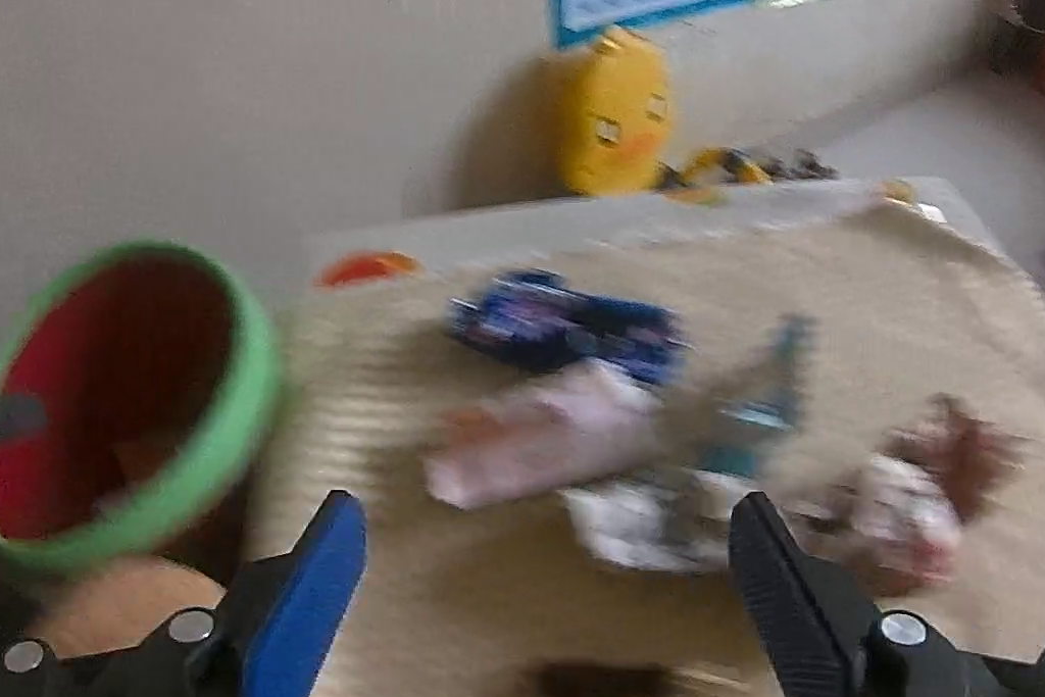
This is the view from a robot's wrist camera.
Query: If you had to point to where the striped beige cloth at x=1007, y=352 is, would you point left or right of centre?
a. left b. right
Result: b
Query: Suppose I mirror this picture across its horizontal axis. Would the striped beige cloth at x=1007, y=352 then appear on the right or left?
a. right b. left
Result: a
